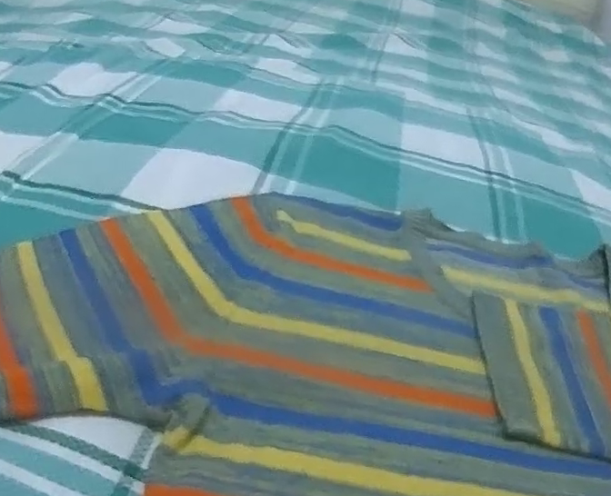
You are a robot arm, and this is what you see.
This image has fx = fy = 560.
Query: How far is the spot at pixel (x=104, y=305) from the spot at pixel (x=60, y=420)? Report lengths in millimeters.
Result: 70 mm
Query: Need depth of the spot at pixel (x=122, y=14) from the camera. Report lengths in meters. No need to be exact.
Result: 0.84 m
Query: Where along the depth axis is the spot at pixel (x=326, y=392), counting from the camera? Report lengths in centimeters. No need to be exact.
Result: 24 cm
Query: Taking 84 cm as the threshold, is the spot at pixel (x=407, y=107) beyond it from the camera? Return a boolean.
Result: False
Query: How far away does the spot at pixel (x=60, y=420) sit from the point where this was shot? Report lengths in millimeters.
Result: 207 mm
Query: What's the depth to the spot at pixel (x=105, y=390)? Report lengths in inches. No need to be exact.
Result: 9 in
